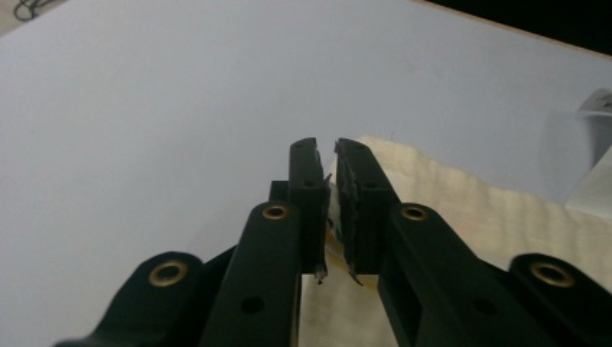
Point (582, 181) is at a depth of 138 millimeters.
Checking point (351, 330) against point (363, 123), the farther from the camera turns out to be point (363, 123).
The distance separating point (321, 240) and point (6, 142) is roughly 193 millimeters.
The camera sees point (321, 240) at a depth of 86 millimeters.
